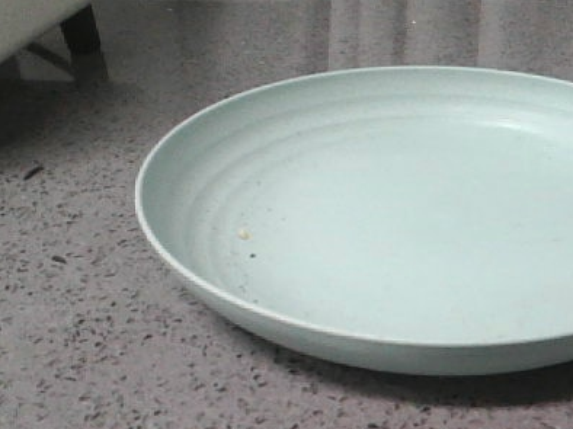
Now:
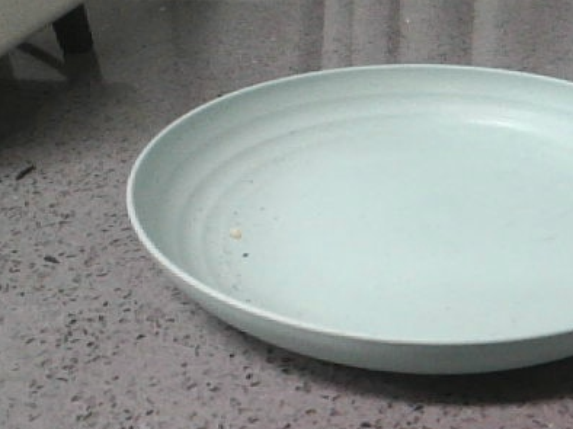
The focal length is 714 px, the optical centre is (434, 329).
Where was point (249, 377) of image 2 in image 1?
[256, 377]
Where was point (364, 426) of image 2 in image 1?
[371, 427]
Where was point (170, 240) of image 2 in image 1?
[178, 241]
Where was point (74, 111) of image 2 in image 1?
[82, 111]
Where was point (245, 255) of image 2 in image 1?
[252, 256]
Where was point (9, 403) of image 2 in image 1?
[17, 402]
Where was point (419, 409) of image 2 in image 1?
[426, 410]
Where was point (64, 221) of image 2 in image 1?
[72, 221]
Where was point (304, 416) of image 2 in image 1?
[312, 417]
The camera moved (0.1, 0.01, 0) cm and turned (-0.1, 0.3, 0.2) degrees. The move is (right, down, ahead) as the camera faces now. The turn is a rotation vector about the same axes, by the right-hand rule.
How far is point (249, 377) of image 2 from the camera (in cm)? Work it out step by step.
Match in image 1: (256, 377)
Lens distortion: small
With the camera's turn undone = (256, 377) rotated by (0.1, -0.3, -0.2) degrees = (252, 376)
Disparity in x = 252 − 249 = 3 px, too small to triangulate
Depth by eye ≈ 19.8 cm
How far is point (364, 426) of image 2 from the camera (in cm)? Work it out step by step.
Match in image 1: (371, 427)
Lens distortion: small
With the camera's turn undone = (371, 427) rotated by (0.1, -0.3, -0.2) degrees = (368, 426)
Disparity in x = 368 − 364 = 4 px, too small to triangulate
Depth by eye ≈ 18.6 cm
